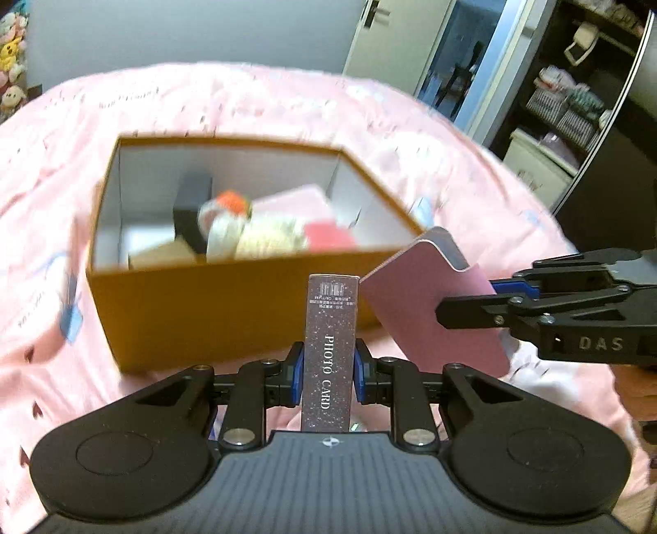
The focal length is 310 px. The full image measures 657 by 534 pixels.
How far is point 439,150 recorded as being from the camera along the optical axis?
0.658m

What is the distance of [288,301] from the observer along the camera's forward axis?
8.99 inches

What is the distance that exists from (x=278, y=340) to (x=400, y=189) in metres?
0.314

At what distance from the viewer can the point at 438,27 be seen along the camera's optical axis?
1826 mm

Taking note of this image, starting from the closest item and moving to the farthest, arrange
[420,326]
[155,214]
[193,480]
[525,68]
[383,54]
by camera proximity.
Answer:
1. [193,480]
2. [420,326]
3. [155,214]
4. [525,68]
5. [383,54]

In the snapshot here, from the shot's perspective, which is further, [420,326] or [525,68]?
[525,68]

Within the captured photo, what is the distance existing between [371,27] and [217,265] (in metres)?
2.373

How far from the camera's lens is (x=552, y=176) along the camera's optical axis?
5.053 feet

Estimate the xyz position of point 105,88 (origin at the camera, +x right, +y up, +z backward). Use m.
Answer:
(-0.600, 0.498, -0.537)

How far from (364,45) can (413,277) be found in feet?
7.760

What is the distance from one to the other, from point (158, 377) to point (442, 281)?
223 mm

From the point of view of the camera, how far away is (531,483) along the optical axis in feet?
0.125

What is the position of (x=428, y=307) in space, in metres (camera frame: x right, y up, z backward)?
(0.055, -0.018, -0.165)

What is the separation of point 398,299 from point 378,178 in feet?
1.041

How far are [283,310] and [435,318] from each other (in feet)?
0.386

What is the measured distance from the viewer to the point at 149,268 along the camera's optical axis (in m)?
0.150

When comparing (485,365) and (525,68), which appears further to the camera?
(525,68)

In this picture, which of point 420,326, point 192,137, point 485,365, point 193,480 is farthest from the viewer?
point 192,137

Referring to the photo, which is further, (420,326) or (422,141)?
(422,141)

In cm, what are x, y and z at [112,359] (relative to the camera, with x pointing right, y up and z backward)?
(-18.0, -7.1, -20.0)

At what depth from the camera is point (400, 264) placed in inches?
6.52

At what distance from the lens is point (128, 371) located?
0.650 feet

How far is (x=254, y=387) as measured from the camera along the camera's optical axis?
8.4 centimetres
